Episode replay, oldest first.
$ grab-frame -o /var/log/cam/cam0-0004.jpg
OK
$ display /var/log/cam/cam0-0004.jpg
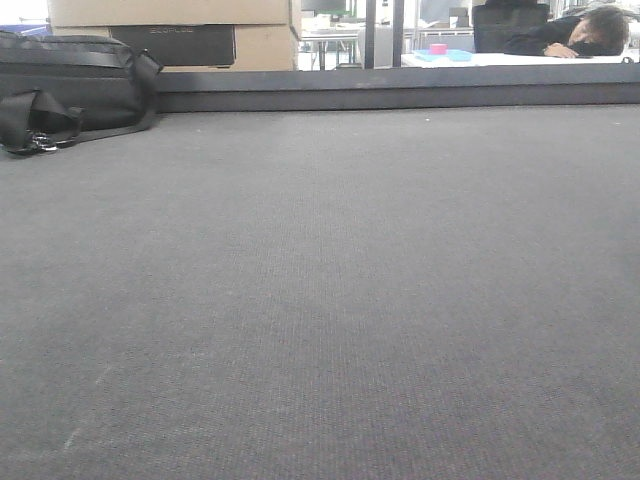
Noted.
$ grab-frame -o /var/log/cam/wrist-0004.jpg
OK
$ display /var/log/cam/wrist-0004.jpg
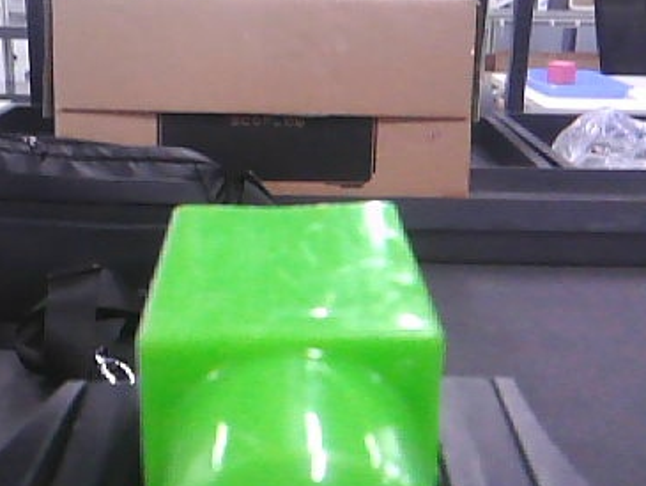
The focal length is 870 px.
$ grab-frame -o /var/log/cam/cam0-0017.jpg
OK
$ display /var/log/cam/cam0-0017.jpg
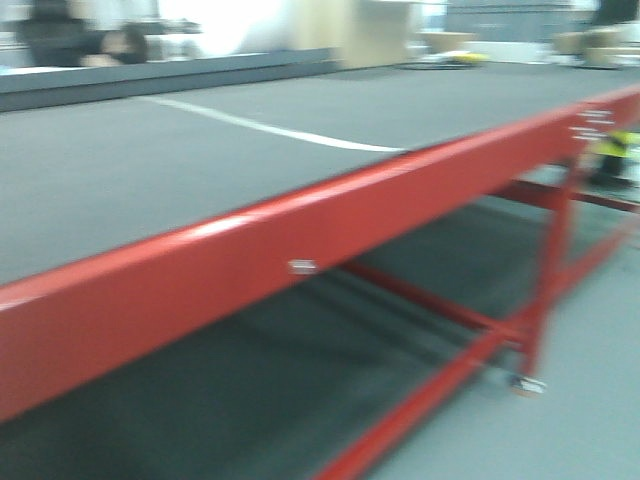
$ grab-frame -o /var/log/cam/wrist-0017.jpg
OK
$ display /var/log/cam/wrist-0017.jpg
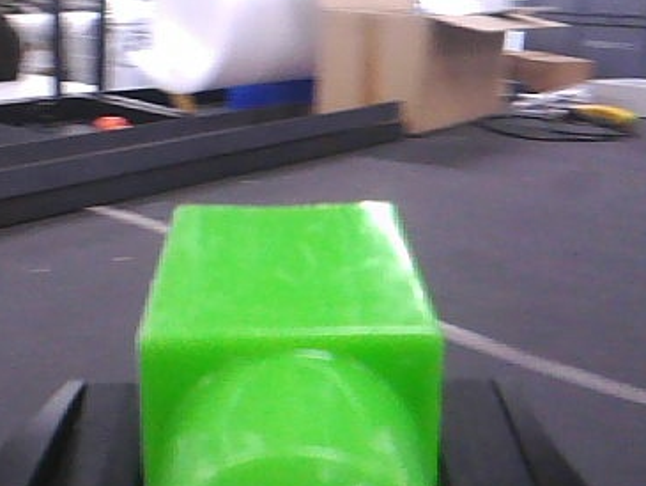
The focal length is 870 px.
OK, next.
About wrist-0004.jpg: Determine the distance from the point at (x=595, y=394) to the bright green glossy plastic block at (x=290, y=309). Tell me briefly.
Close to 0.680 m.
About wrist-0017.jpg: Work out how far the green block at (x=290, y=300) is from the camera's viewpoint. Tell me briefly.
The green block at (x=290, y=300) sits about 0.102 m away.
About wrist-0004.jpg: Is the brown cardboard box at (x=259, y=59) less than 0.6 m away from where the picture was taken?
no
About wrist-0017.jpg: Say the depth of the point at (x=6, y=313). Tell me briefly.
About 0.882 m.
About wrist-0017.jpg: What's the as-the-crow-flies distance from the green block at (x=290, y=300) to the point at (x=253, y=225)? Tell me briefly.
Around 0.020 m, point to point.
